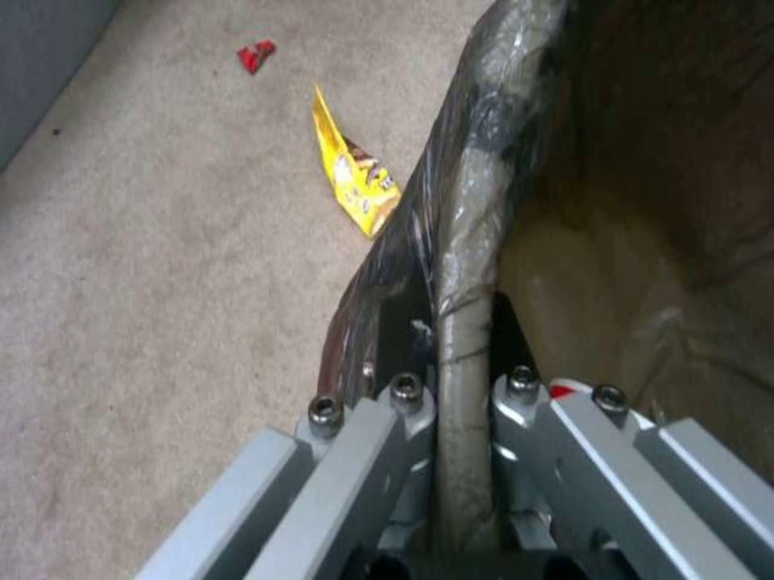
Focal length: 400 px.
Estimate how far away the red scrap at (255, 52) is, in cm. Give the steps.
Actual size ≈ 6.2 cm
Edges: (244, 65), (268, 40)
Size in pixels = √((268 - 244)² + (65 - 40)²) = 35 px
Distance = focal length · actual size / size in pixels = 400 · 6.2 / 35 = 70.9 cm
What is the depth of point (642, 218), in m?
0.200
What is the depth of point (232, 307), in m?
0.450
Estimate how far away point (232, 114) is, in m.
0.610
